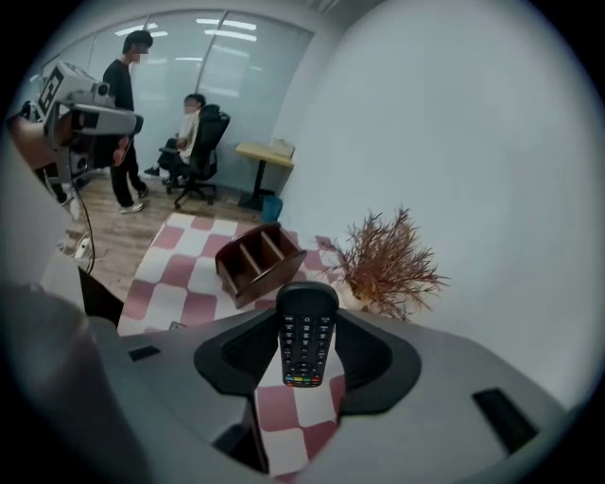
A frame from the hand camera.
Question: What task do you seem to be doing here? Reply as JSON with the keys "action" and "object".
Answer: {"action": "holding or moving", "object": "remote control"}

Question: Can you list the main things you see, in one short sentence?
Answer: I see a remote control, a brown wooden holder, a dried plant, a checkered tablecloth, an office chair, a small table and two people.

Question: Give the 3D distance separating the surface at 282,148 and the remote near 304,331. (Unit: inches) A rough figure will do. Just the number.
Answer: 71

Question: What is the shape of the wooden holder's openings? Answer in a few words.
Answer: Roughly rectangular compartments

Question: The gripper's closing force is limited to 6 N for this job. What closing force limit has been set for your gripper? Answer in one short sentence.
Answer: The gripper's closing force is limited to 6 N.

